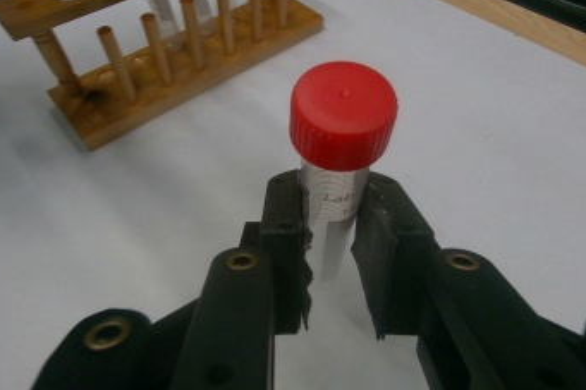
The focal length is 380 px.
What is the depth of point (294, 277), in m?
0.08
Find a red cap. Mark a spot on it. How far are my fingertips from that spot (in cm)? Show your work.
Where the fingertips would meet: at (322, 205), depth ≈ 11.2 cm
Red cap: at (342, 95), depth ≈ 6.4 cm
Ahead = object depth - fingertip depth = 6.4 - 11.2 = -4.8 cm
Right of the fingertips ≈ 0.0 cm
Down from the fingertips ≈ -2.2 cm
Total distance = sqrt(ahead^2 + right^2 + down^2) = sqrt((-4.8)^2 + 0.0^2 + (-2.2)^2) = 5.3 cm
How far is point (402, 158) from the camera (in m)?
0.27
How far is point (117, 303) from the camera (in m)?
0.21
